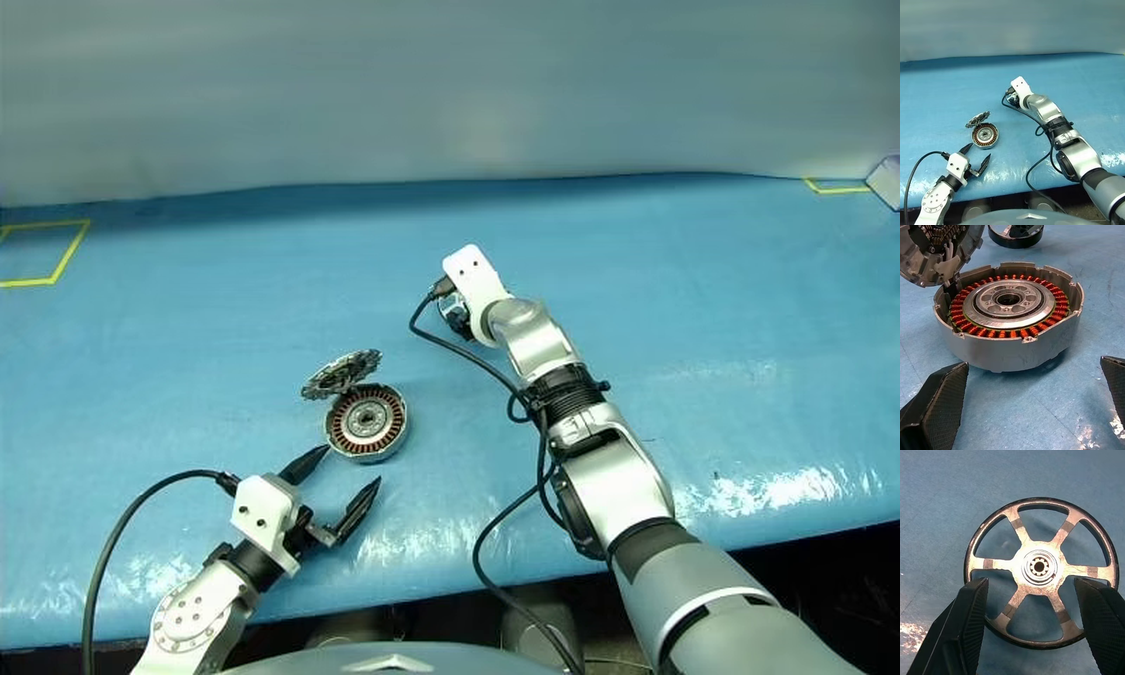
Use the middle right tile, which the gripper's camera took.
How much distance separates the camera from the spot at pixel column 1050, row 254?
0.253 m
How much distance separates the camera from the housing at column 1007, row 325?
0.113 m
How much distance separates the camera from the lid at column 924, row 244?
0.109 m
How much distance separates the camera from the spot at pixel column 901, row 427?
0.059 m
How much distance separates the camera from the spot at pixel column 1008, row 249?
0.272 m
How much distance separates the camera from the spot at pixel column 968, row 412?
0.104 m
